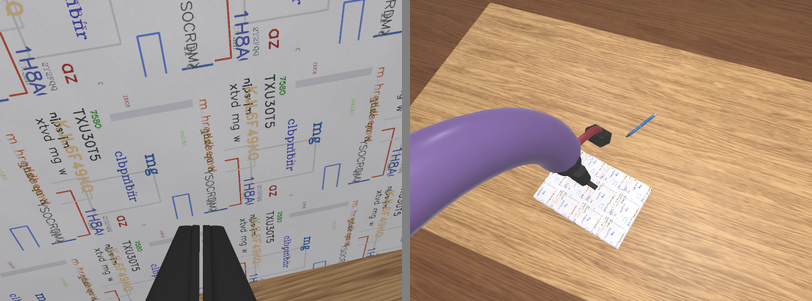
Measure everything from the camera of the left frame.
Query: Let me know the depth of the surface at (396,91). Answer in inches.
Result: Its depth is about 4.5 in.
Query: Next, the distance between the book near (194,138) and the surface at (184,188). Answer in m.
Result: Roughly 0.021 m.
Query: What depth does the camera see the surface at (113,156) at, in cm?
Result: I'd estimate 11.0 cm.
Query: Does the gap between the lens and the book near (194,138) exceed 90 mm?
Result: yes
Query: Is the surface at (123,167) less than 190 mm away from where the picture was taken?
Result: yes
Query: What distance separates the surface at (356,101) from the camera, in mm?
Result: Estimated at 113 mm.
